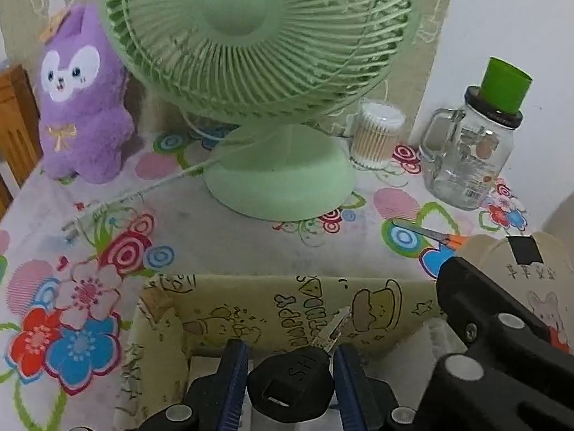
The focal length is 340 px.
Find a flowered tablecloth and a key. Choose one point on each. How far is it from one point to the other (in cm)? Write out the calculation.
Flowered tablecloth: pixel (74, 274), depth ≈ 28.1 cm
Key: pixel (292, 386), depth ≈ 11.2 cm
Offset across the image ≈ 21.0 cm
Depth offset = 28.1 - 11.2 = 16.9 cm
Total distance = √(offset across the image² + depth offset²) = √(21.0² + 16.9²) = 27.0 cm
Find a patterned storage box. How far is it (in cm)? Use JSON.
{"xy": [283, 304], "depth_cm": 18.7}
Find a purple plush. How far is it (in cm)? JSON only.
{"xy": [81, 109], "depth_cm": 29.4}
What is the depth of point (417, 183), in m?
0.406
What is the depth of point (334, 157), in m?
0.385
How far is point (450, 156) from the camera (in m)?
0.349
